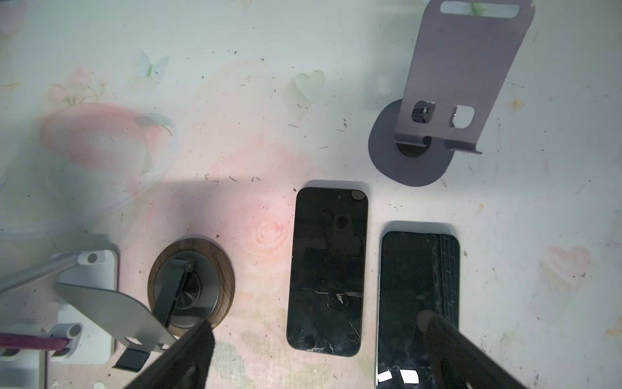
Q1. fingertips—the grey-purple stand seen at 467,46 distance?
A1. around 0.174 m

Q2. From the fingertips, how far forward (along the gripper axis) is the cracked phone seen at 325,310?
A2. around 0.084 m

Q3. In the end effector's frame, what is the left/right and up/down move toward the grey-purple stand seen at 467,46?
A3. right 0.094 m; up 0.108 m

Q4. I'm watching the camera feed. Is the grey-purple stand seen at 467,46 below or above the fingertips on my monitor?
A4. above

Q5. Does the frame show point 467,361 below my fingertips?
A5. yes

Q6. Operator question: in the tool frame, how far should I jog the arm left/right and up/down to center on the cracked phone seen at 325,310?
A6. right 0.010 m; down 0.095 m

